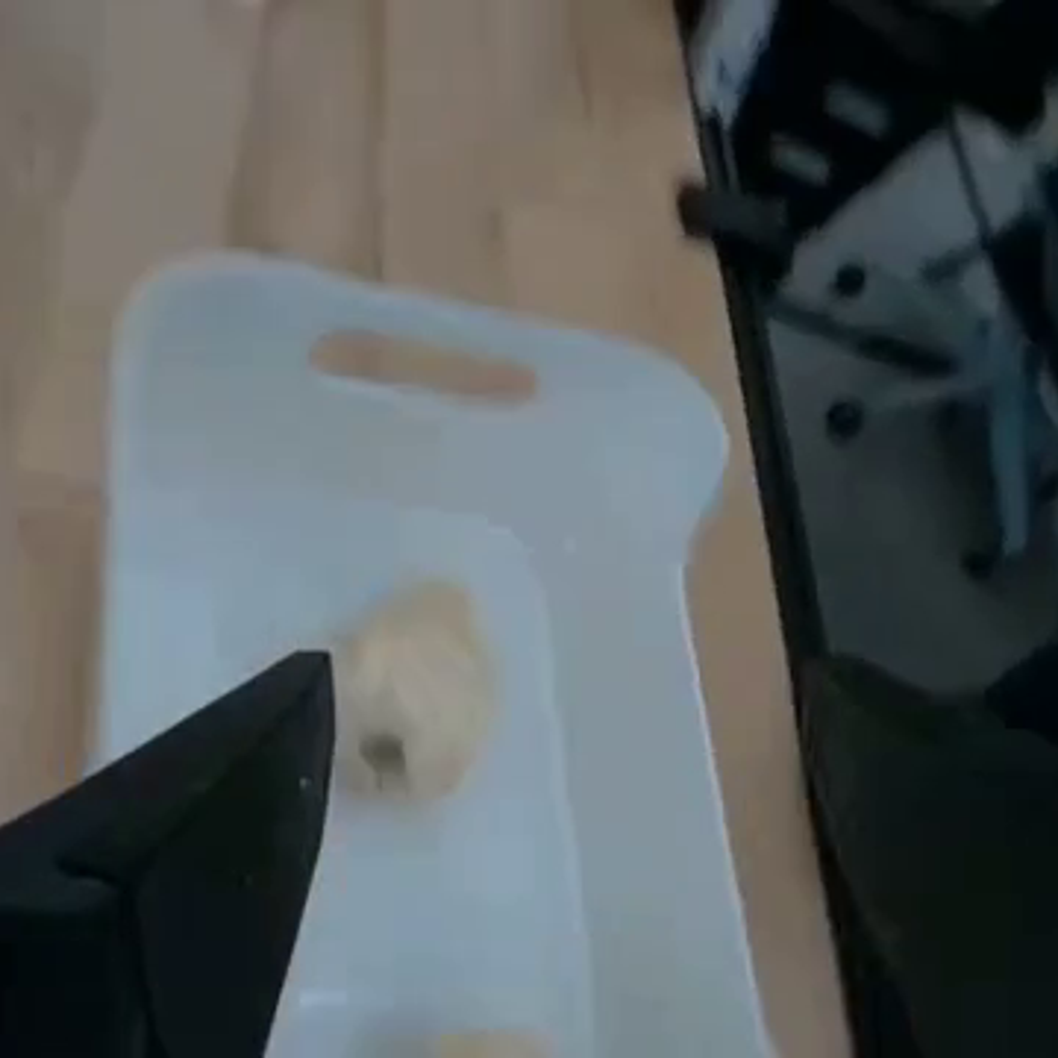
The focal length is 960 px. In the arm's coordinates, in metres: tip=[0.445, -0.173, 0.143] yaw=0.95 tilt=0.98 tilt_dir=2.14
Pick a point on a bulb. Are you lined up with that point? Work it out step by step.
Bulb: pixel (412, 683)
Where the gripper would land if lowered vertically: (255, 893)
Error right in the image ≈ 0.018 m
Error up in the image ≈ 0.039 m
Image right, in the arm's axes = (cos(yaw), sin(yaw)) = (cos(0.95), sin(0.95)) = (0.582, 0.813)
Image up, in the arm's axes = (-sin(yaw), cos(yaw)) = (-0.813, 0.582)
Move = error right × image right + error up × image up = 0.018 × (0.582, 0.813) + 0.039 × (-0.813, 0.582) = (-0.021, 0.037) m
Goal = tip + move = (0.445, -0.173) + (-0.021, 0.037) = (0.424, -0.136) m
Length of the move = √((-0.021)² + 0.037²) = 0.043 m
Lined up (within 0.02 m)? 0.043 ≥ 0.02, so no
